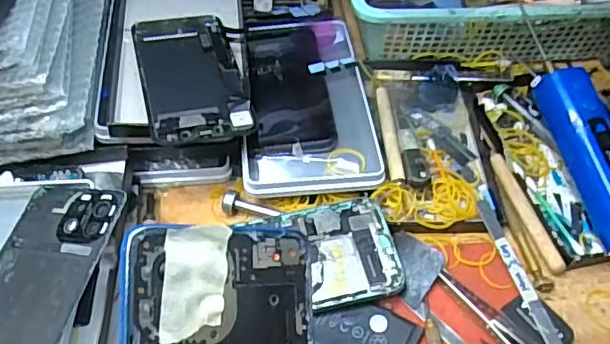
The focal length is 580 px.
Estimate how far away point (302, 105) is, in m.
0.46
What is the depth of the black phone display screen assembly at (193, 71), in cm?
42.9
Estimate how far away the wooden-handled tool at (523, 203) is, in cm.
42.7
